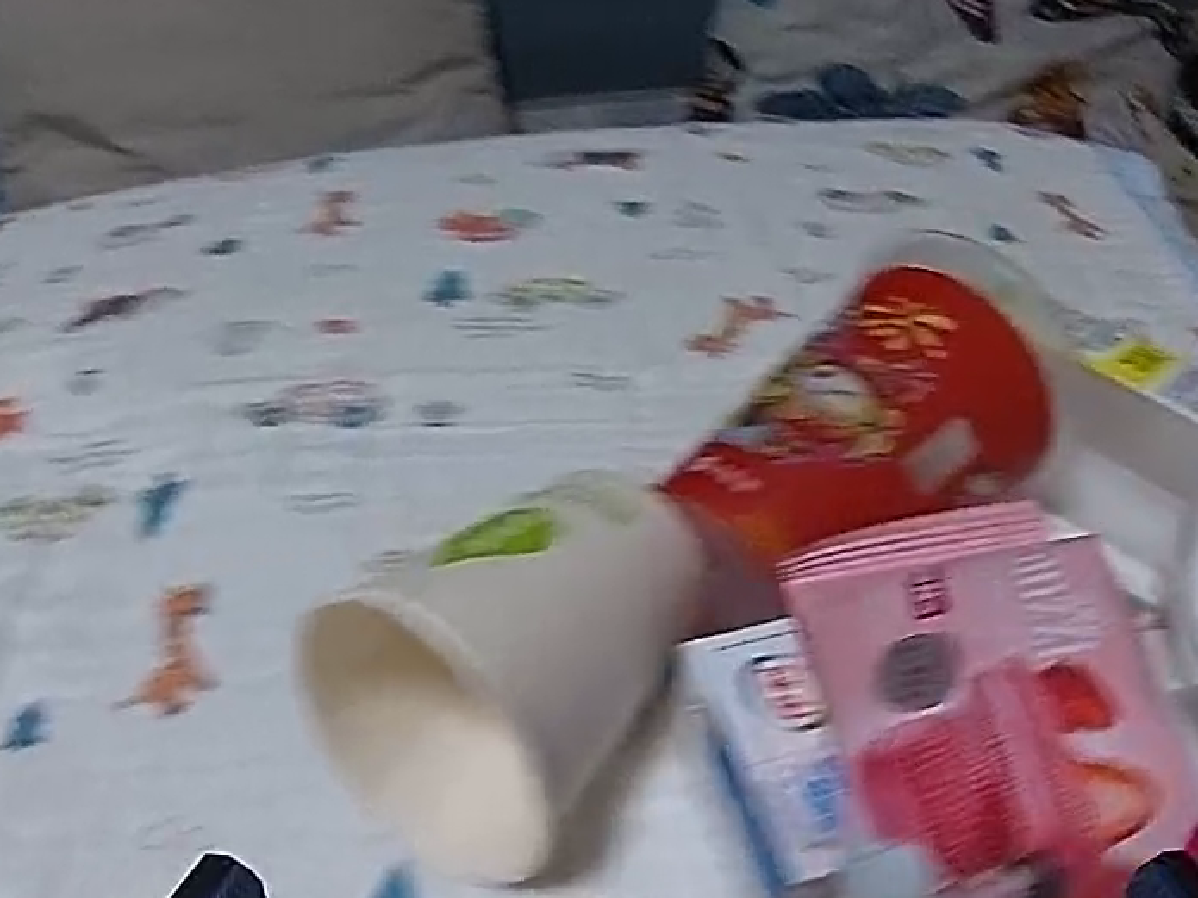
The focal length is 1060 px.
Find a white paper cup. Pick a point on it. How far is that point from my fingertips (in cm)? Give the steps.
Where the fingertips would meet: pixel (682, 843), depth ≈ 13.1 cm
White paper cup: pixel (538, 617), depth ≈ 21.2 cm
Forward = object depth - fingertip depth = 21.2 - 13.1 = 8.1 cm
Right of the fingertips ≈ -2.9 cm
Down from the fingertips ≈ -2.4 cm
Distance = √(forward² + right² + down²) = √(8.1² + (-2.9)² + (-2.4)²) = 8.9 cm
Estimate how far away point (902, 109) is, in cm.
110.6
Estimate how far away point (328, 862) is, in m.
0.237
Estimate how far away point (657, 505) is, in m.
0.254
